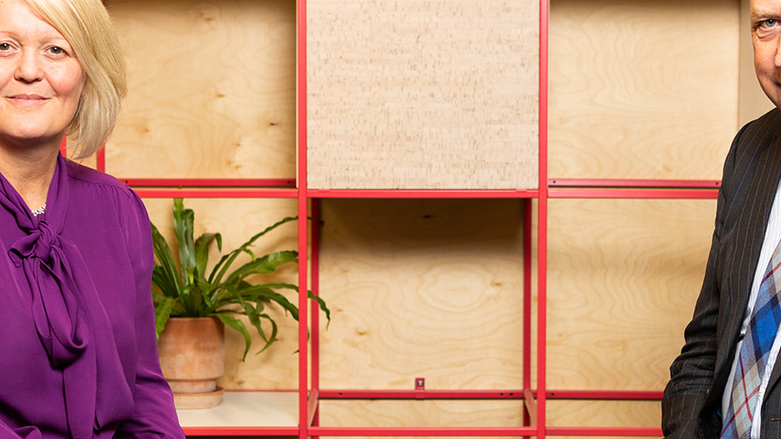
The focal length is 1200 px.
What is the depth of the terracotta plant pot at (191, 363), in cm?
274.8
